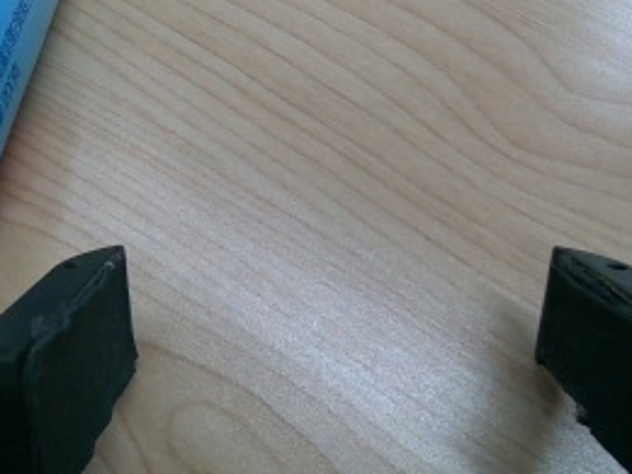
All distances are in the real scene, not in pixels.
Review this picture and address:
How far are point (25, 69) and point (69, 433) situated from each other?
0.088 metres

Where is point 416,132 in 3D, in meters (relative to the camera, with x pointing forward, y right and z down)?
(0.131, 0.024, -0.026)

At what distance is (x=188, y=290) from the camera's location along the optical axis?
0.357ft

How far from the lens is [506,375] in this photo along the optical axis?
10.5 centimetres

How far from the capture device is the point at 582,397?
8.2 centimetres

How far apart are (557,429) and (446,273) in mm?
36

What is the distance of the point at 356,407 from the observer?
3.94 inches

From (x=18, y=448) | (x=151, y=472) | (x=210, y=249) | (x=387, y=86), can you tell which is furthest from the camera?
(x=387, y=86)

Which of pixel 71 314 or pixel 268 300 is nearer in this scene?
pixel 71 314

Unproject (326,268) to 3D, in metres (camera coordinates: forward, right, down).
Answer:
(0.113, 0.002, 0.007)

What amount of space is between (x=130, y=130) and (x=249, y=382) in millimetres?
68

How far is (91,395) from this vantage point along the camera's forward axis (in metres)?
0.072

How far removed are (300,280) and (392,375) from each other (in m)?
0.027

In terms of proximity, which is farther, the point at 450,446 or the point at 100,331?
the point at 450,446

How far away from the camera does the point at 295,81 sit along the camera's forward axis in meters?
0.137

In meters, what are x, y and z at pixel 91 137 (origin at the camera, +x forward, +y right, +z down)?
(0.126, -0.055, -0.024)

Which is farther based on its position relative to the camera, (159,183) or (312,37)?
(312,37)

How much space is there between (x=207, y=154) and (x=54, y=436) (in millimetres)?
77

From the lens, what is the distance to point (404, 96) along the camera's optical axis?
136 millimetres

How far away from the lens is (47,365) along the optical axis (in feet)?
0.197

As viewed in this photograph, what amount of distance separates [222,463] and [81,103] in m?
0.093

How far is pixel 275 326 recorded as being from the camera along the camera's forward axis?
106mm

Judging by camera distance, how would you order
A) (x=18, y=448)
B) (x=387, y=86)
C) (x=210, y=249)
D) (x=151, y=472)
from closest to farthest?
(x=18, y=448), (x=151, y=472), (x=210, y=249), (x=387, y=86)
